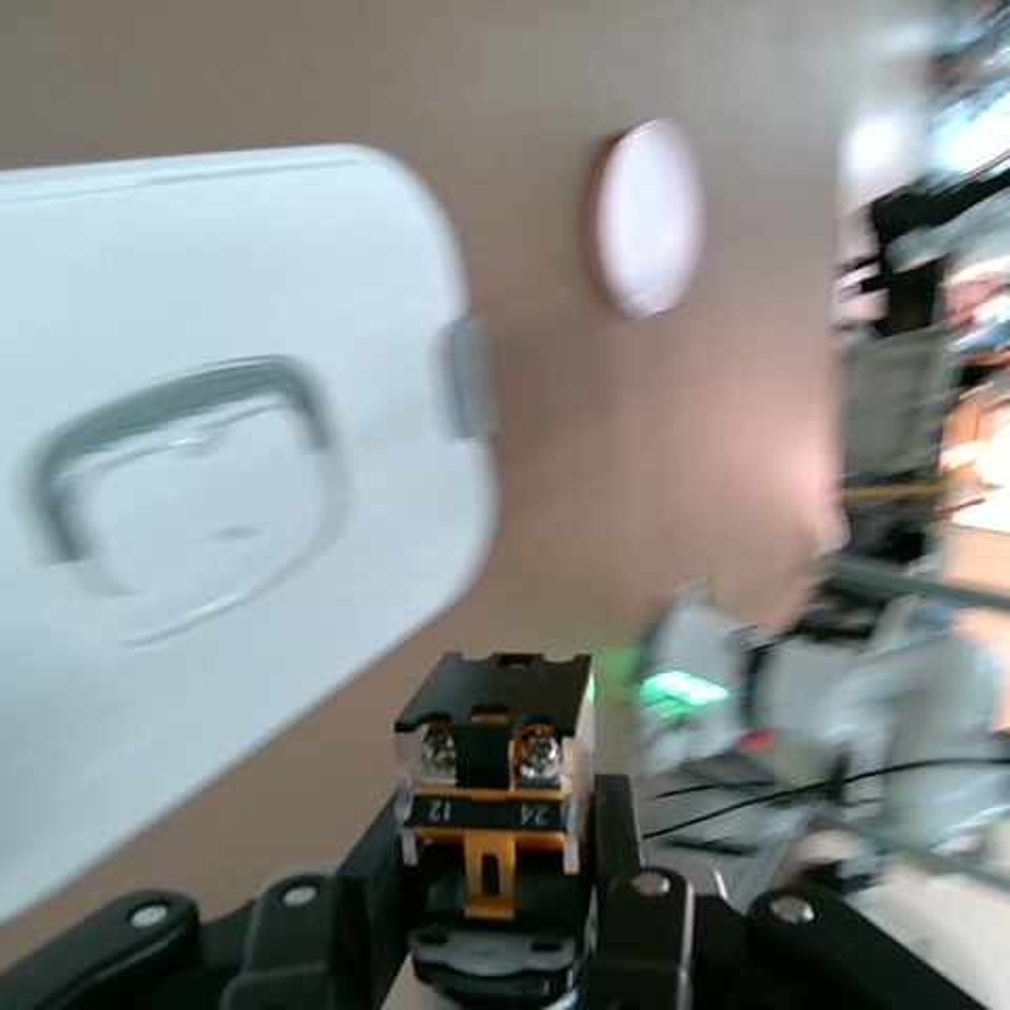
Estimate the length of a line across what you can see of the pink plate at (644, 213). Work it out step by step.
True size ≈ 19.0 cm
Edge pixels: (643, 123), (643, 316)
Apparent size = 316 - 123 = 193 px
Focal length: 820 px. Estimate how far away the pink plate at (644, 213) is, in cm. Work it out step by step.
Distance = focal length × true size / apparent size = 820 × 19.0 / 193 = 80.7 cm
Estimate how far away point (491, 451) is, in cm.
71.0
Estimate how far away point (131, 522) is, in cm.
30.0
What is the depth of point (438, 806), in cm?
12.9
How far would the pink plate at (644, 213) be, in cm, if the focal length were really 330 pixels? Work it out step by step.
Distance = focal length × true size / apparent size = 330 × 19.0 / 193 = 32.5 cm
